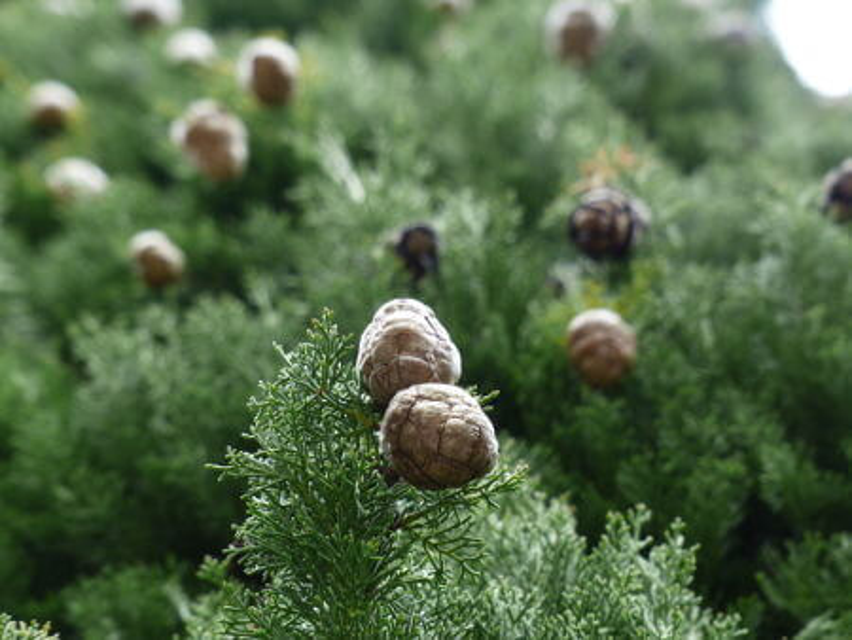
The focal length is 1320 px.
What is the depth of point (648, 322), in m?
0.452
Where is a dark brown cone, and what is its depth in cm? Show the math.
Pixel: (606, 224)
Endpoints: (568, 233), (644, 216)
Size in the image = √((644 − 568)² + (233 − 216)²) = 78 px
Physical size ≈ 2.8 cm
Depth = focal length × physical size / size in the image = 1320 × 2.8 / 78 = 47.4 cm
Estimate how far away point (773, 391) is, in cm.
43.4
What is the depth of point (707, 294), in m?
0.457
